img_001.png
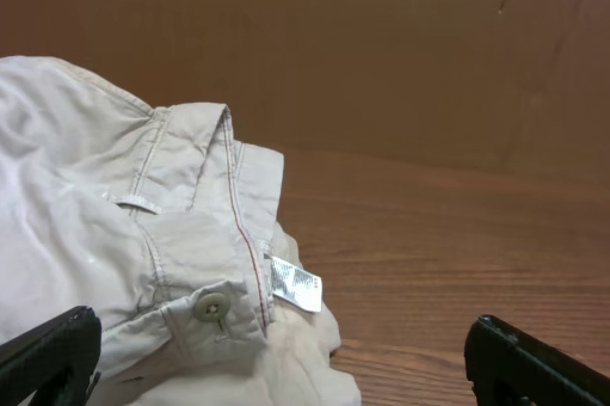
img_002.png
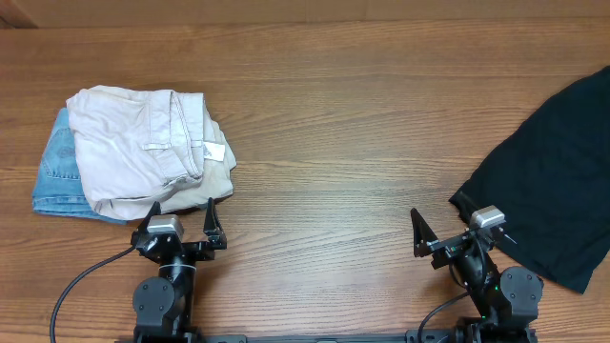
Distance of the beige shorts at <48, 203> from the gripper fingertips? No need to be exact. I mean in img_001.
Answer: ~17 centimeters
